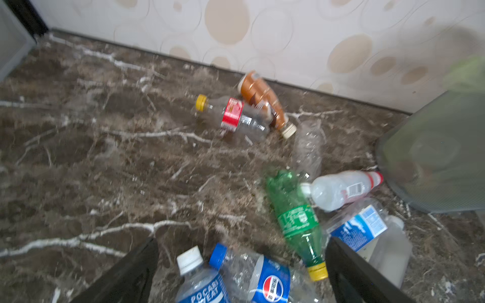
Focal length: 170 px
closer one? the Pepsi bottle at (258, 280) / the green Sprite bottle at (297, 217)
The Pepsi bottle.
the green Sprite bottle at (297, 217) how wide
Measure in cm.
5.8 cm.
